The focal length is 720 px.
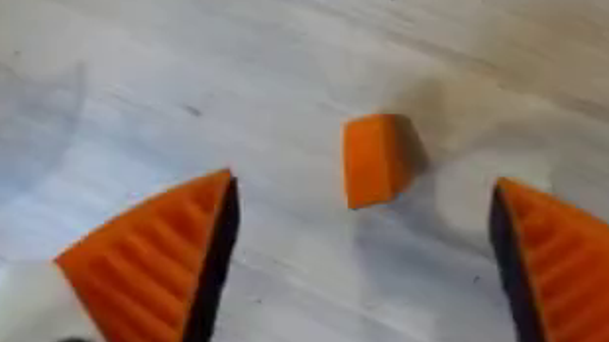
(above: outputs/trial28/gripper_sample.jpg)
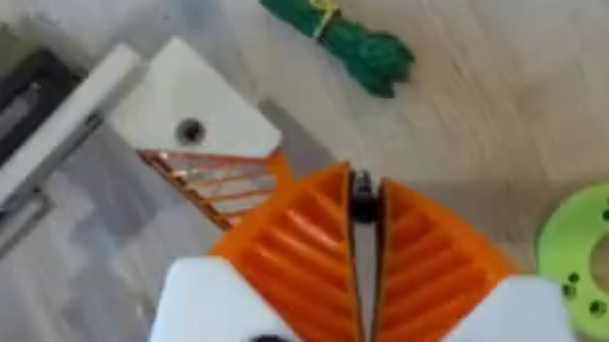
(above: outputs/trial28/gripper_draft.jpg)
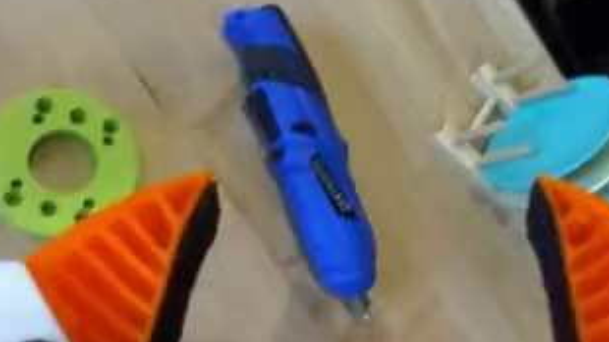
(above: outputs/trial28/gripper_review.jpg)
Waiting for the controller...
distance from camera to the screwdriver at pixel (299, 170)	47 cm
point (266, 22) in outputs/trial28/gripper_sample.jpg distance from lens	41 cm
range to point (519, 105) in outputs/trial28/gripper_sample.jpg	37 cm
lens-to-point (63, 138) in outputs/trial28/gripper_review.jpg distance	45 cm
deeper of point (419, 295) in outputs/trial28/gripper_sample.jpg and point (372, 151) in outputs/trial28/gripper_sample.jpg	Point (419, 295) in outputs/trial28/gripper_sample.jpg
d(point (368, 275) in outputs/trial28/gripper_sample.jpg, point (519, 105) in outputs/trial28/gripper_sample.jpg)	12 cm
